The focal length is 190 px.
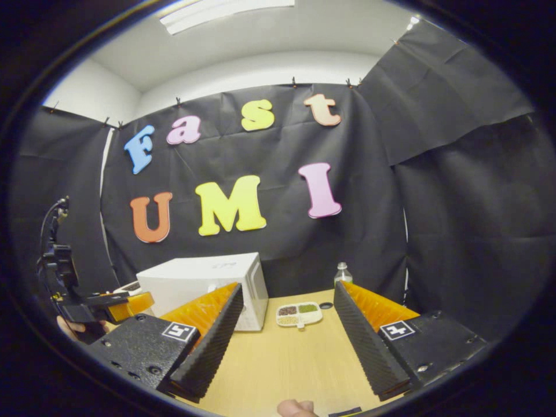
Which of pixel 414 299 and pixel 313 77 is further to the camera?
pixel 313 77

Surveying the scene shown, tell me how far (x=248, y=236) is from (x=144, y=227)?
62.8 centimetres

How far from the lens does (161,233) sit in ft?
2.866

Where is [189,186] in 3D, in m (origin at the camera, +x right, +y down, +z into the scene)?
(-0.472, -0.133, 0.906)

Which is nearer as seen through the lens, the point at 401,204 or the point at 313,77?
the point at 401,204

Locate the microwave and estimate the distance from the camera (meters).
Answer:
(198, 284), 0.479 meters

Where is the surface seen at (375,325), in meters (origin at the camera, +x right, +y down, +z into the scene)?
(0.054, 0.073, 0.072)

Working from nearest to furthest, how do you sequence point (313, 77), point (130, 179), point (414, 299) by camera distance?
point (414, 299) → point (130, 179) → point (313, 77)

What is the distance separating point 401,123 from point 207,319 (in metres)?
1.040

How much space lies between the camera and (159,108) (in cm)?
88.0

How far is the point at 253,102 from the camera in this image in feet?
3.082

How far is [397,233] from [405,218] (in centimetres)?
10.1

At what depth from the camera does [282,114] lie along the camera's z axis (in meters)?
0.938

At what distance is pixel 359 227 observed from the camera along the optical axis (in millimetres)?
840

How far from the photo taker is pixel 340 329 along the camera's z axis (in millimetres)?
422

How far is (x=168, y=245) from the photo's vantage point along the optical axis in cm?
87.5

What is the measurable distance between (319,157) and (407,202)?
20.46 inches

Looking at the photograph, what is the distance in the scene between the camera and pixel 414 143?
62.7 cm
